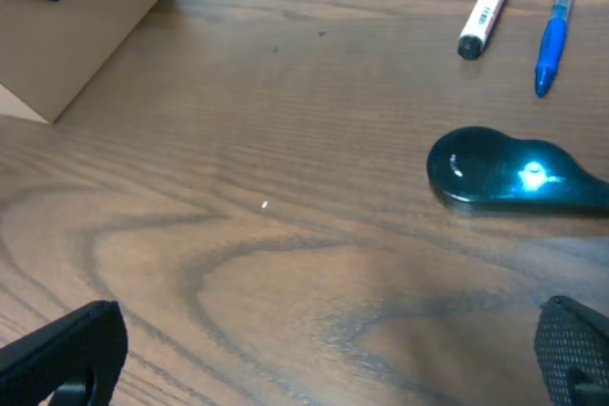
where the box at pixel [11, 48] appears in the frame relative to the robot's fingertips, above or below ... above
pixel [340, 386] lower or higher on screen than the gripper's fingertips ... lower
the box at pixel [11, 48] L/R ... left
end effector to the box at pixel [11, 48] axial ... 28 cm
